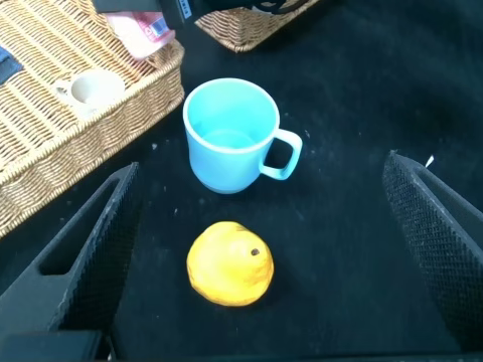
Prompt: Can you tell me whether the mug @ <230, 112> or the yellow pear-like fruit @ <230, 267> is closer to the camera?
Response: The yellow pear-like fruit is closest.

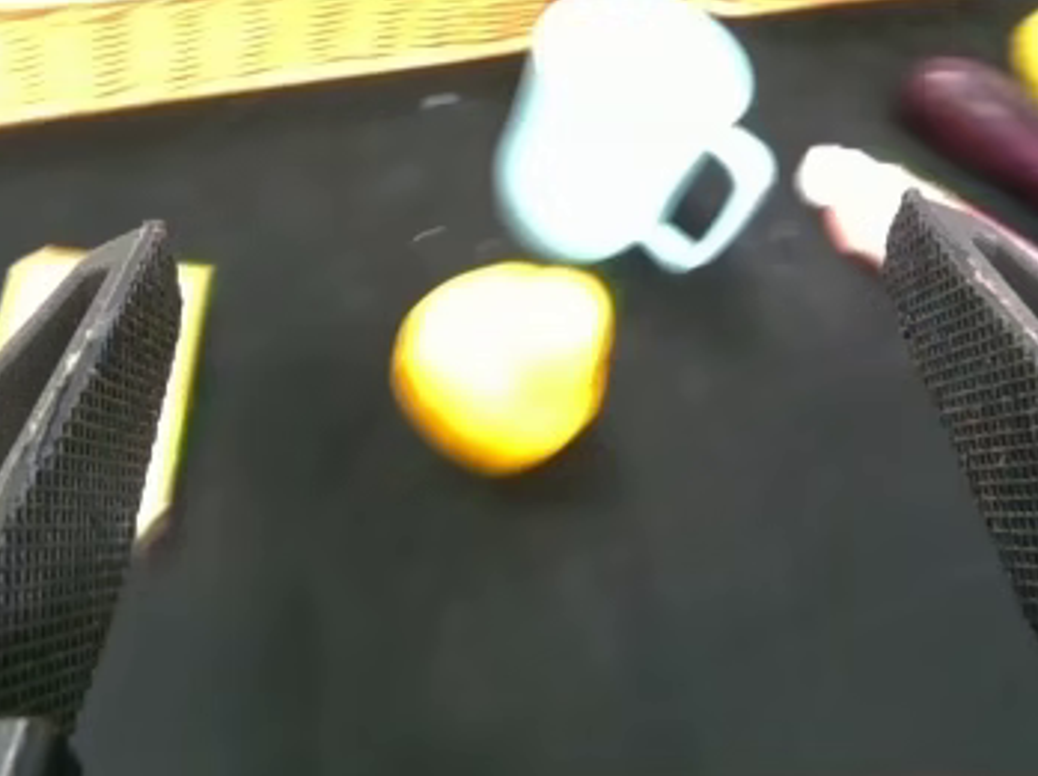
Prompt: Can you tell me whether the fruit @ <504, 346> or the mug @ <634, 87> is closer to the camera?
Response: The fruit is closest.

